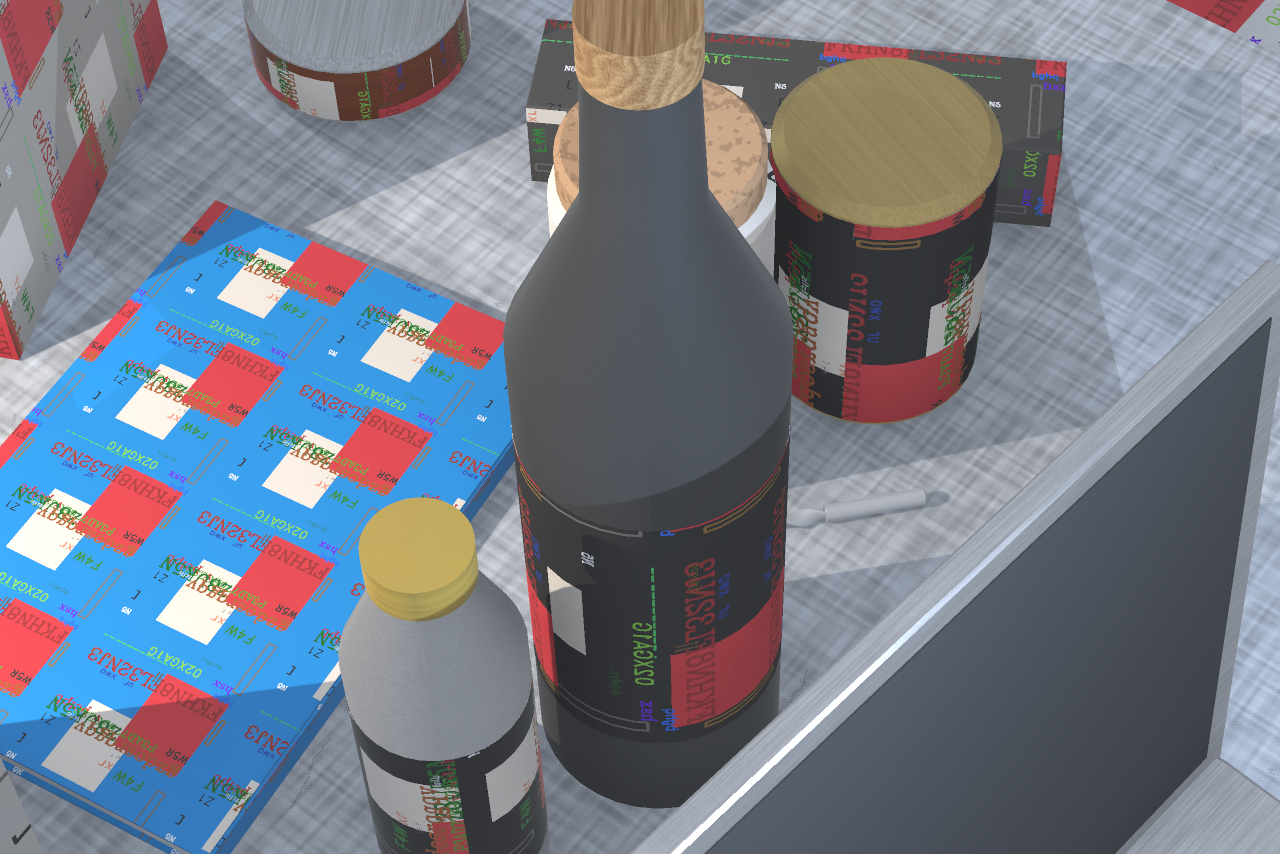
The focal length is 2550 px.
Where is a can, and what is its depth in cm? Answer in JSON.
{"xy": [883, 234], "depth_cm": 79.8}
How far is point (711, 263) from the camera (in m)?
0.627
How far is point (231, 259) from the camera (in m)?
0.918
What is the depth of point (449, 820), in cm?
71.9
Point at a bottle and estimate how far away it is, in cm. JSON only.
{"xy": [441, 692], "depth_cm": 67.4}
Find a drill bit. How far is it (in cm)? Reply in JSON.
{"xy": [859, 507], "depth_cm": 85.3}
